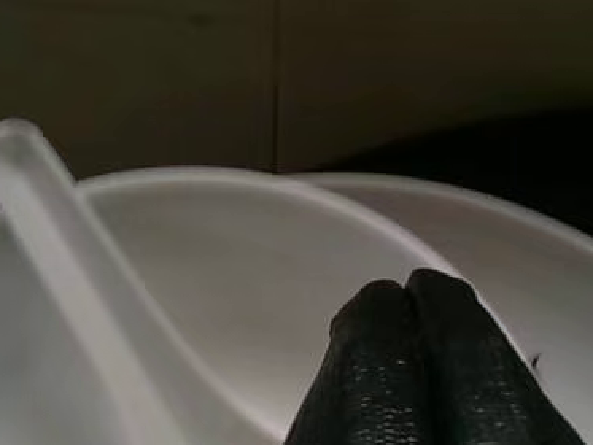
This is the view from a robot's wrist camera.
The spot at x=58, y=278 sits 13.5cm from the camera.
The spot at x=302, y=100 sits 27.2cm from the camera.
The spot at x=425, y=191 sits 15.4cm from the camera.
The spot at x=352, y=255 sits 14.1cm from the camera.
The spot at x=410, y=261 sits 13.5cm from the camera.
